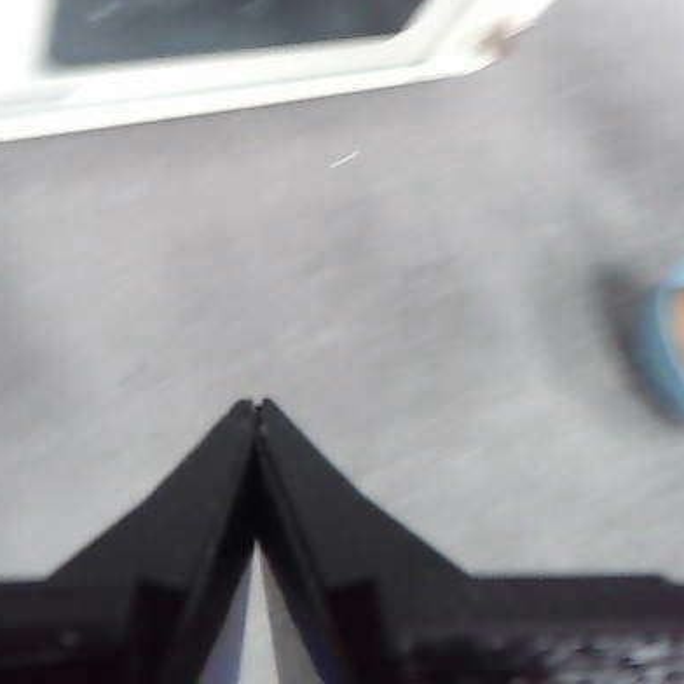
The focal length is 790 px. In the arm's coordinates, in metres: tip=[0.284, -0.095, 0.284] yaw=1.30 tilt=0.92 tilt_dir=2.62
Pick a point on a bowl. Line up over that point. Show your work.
Bowl: pixel (658, 355)
Spot straight below the gripper: (66, 632)
Error right in the image ≈ 0.341 m
Error up in the image ≈ 0.160 m
Image right, in the arm's axes = (cos(yaw), sin(yaw)) = (cos(1.30), sin(1.30)) = (0.267, 0.964)
Image up, in the arm's axes = (-sin(yaw), cos(yaw)) = (-0.964, 0.267)
Move = error right × image right + error up × image up = 0.341 × (0.267, 0.964) + 0.160 × (-0.964, 0.267) = (-0.063, 0.371) m
Target = tip + move = (0.284, -0.095) + (-0.063, 0.371) = (0.221, 0.276) m
Length of the move = √((-0.063)² + 0.371²) = 0.376 m
Lined up before moving (within 0.02 m)? 0.376 ≥ 0.02, so no
